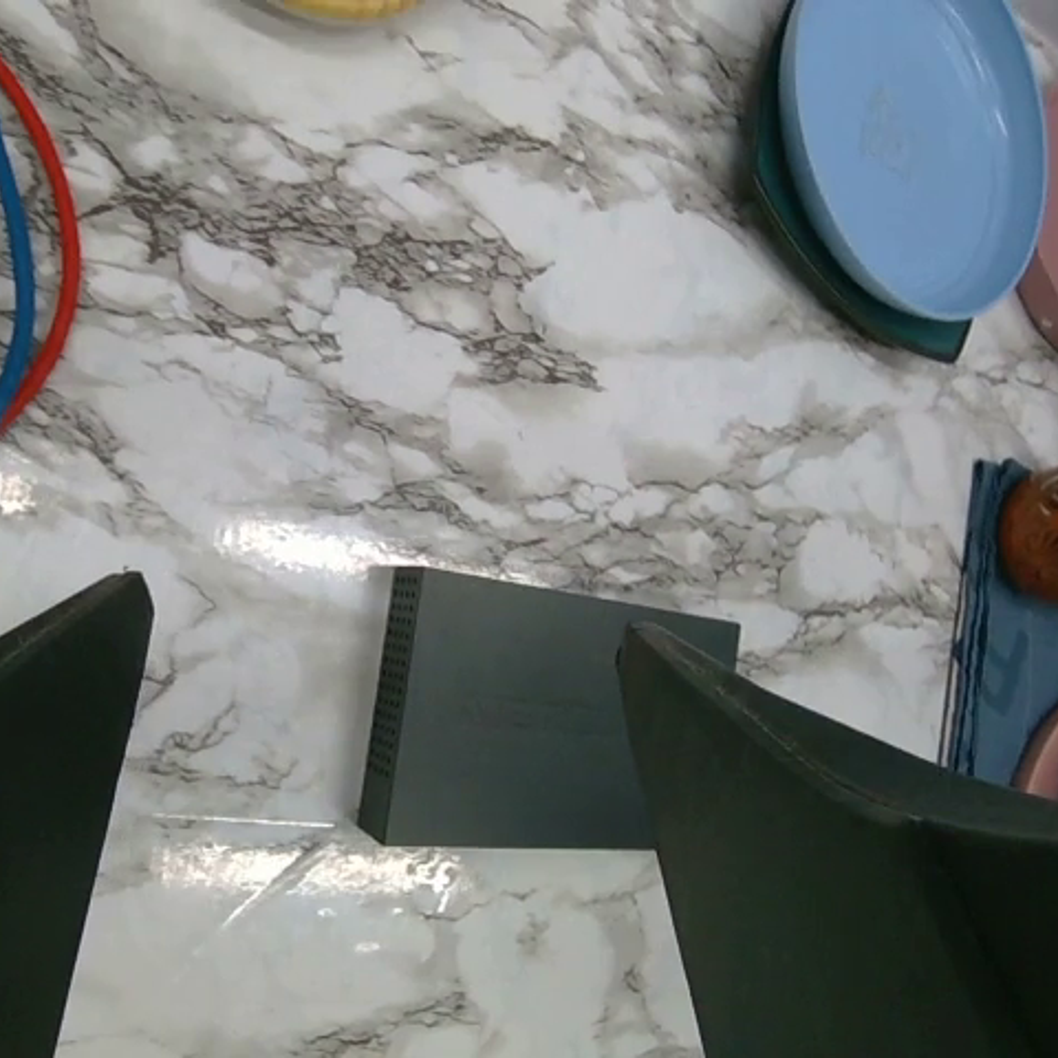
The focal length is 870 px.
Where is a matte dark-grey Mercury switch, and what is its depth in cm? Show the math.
Position in the image: (499, 743)
Edges: (526, 847), (569, 593)
Span in the image = √((569 − 526)² + (847 − 593)²) = 258 px
Physical span ≈ 9.8 cm
Distance from the camera = focal length × physical span ÷ span in the image = 870 × 9.8 ÷ 258 = 33.0 cm
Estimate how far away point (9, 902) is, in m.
0.103
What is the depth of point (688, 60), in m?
0.408
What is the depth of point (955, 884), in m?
0.061
